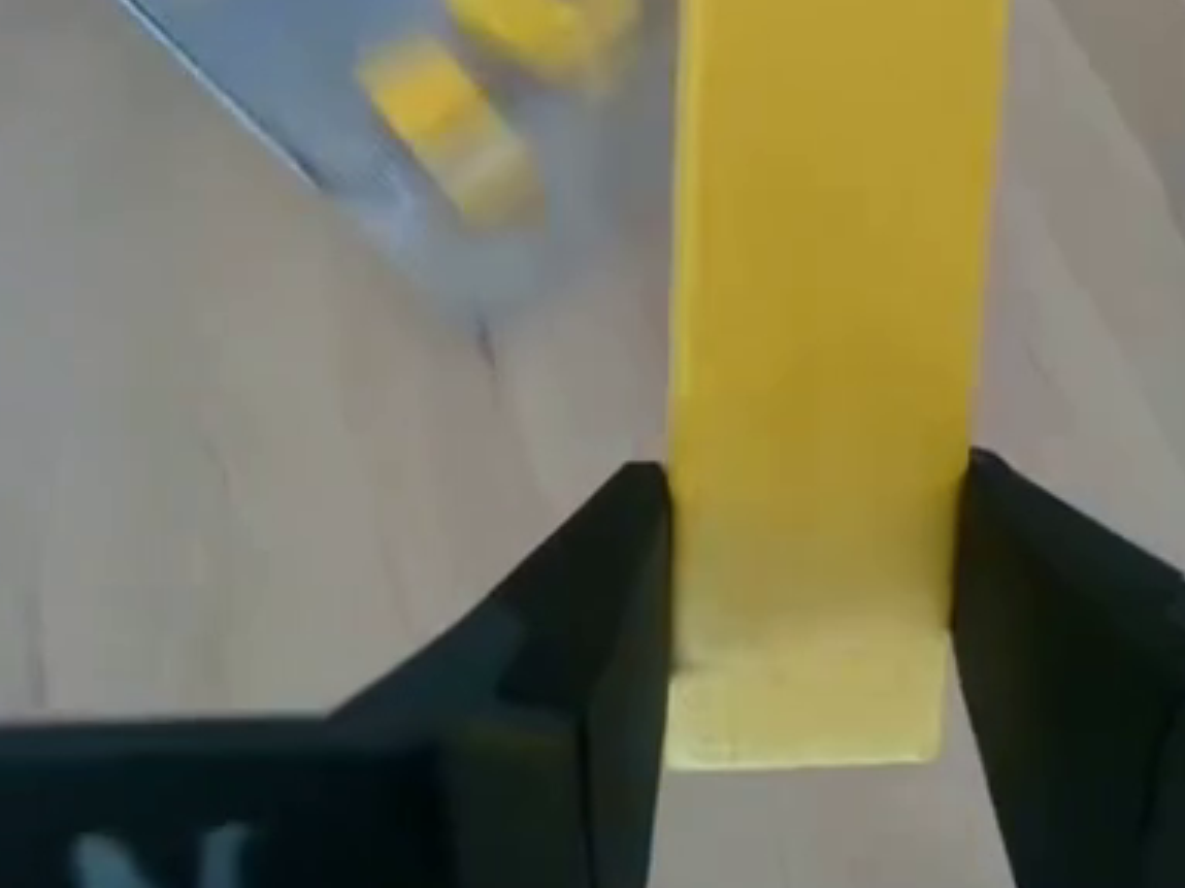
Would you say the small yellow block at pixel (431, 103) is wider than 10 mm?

yes

